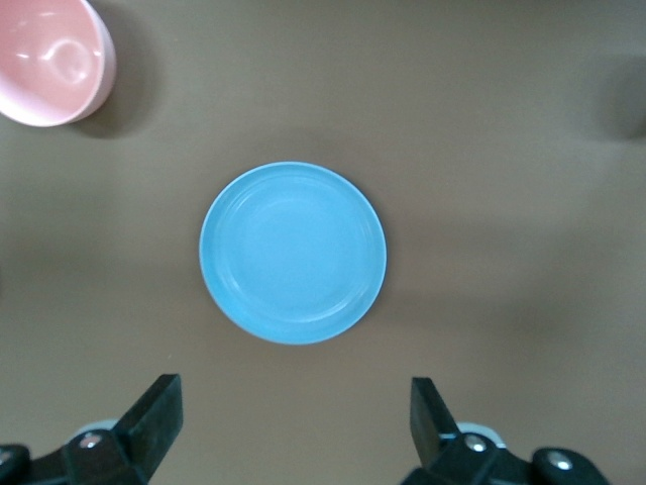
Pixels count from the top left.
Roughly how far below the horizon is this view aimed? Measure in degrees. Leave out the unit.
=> 77
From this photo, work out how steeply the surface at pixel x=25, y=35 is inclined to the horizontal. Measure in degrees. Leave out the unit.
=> 28
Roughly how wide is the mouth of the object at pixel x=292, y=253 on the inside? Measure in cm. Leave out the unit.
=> 19.1
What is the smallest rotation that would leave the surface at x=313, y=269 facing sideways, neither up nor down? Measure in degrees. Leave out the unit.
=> 89
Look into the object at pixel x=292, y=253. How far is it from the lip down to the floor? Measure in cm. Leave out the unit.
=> 1.3
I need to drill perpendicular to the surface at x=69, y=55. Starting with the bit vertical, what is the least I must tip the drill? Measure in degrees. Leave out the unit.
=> 6
